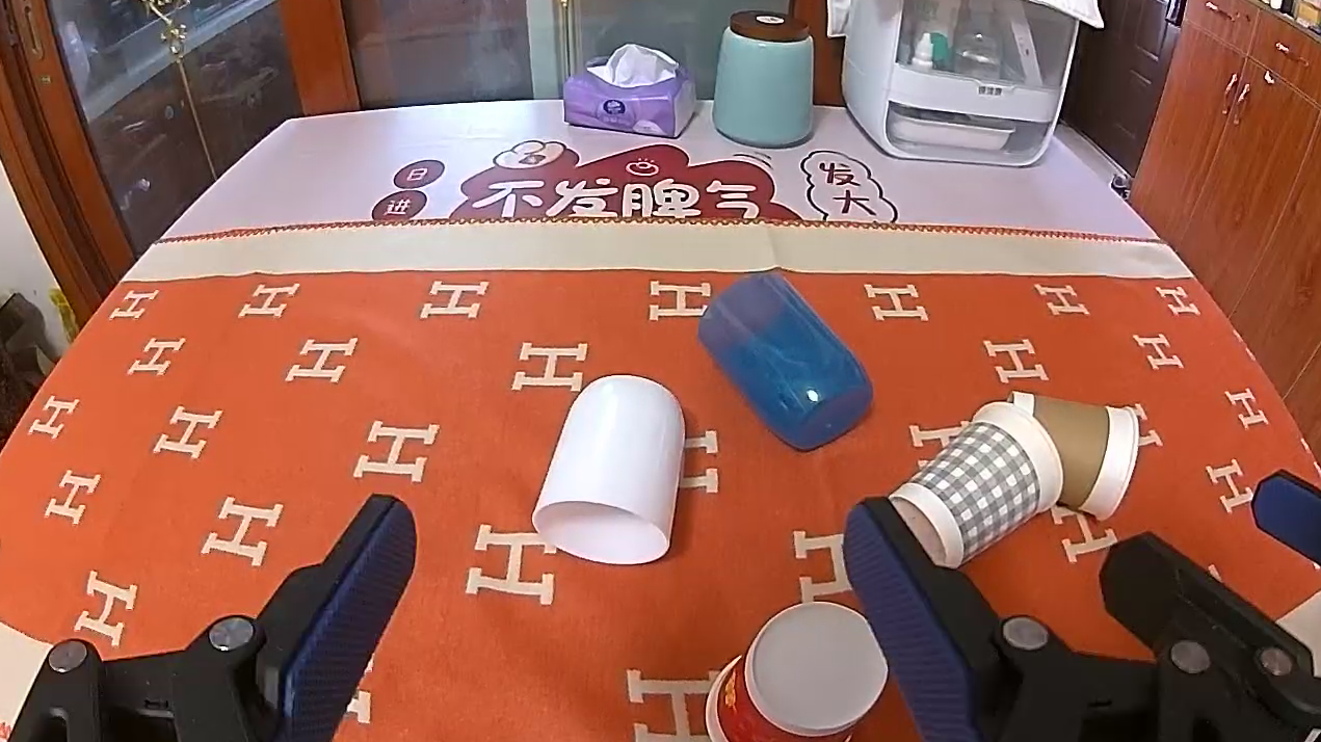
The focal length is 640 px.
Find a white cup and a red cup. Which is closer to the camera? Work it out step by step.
White cup: at (613, 466), depth ≈ 31.4 cm
Red cup: at (795, 710), depth ≈ 20.0 cm
Compare the depths: 20.0 < 31.4
Closer to the camera: red cup
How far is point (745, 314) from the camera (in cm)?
39.7
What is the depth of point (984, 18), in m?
0.58
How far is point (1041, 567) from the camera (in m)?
0.31
